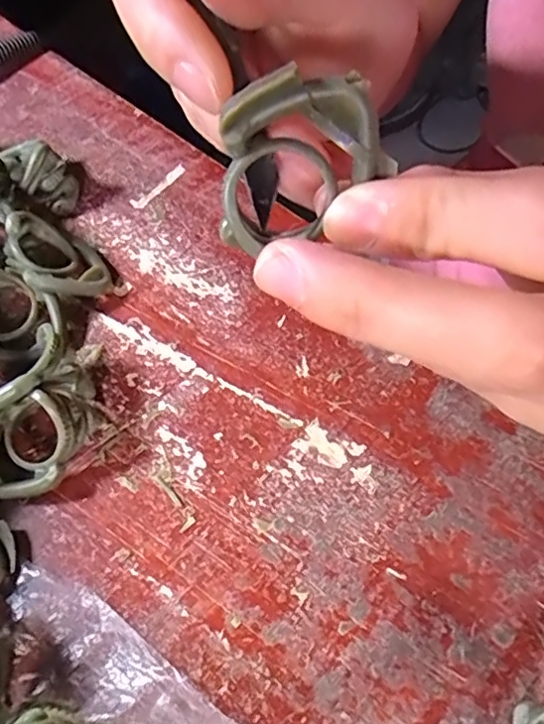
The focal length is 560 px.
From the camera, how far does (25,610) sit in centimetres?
15.4

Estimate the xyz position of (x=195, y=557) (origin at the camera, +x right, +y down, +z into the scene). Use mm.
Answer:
(-22, 56, 162)

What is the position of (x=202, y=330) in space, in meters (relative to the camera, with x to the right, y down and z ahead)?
(-0.025, -0.011, 0.200)

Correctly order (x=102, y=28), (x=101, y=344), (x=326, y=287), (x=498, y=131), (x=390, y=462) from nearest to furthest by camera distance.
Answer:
1. (x=326, y=287)
2. (x=390, y=462)
3. (x=101, y=344)
4. (x=498, y=131)
5. (x=102, y=28)

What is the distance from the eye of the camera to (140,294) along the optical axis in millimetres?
208

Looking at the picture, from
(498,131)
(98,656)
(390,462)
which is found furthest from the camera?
(498,131)

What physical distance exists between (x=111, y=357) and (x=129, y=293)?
0.03 metres

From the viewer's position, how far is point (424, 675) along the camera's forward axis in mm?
146

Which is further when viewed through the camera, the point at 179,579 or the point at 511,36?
the point at 511,36

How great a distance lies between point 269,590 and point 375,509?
3.9 centimetres

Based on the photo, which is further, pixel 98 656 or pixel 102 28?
pixel 102 28

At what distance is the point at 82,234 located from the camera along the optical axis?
223mm

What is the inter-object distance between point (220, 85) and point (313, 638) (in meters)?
0.14

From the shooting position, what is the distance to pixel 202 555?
0.16 meters

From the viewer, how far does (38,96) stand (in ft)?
0.87

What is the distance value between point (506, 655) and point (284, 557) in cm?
6.3

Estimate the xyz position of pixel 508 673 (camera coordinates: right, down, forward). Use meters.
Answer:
(0.061, 0.081, 0.146)

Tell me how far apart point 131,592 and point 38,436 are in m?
0.06

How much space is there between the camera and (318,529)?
0.17m

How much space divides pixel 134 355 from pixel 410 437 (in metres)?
0.10

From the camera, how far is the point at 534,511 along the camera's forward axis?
16.6 centimetres

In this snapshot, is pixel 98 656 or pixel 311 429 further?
pixel 311 429

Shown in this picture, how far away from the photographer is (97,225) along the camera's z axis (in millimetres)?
225
